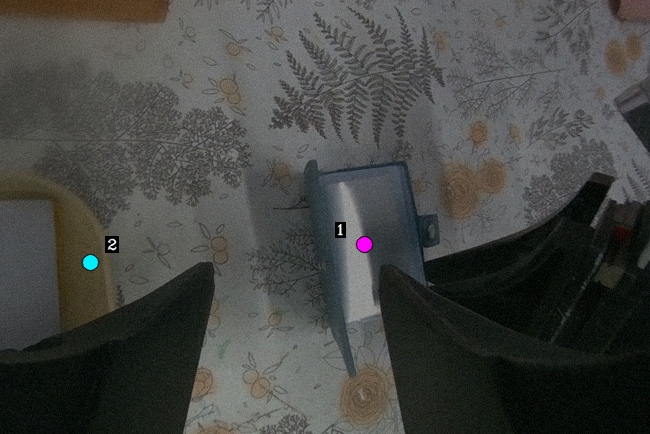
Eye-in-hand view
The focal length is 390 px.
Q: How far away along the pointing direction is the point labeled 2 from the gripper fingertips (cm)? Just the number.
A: 2.6
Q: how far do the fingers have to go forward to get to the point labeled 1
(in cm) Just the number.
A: 6.8
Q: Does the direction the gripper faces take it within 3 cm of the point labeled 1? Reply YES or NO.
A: NO.
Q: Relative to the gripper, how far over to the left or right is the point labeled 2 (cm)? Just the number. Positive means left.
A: 10.4
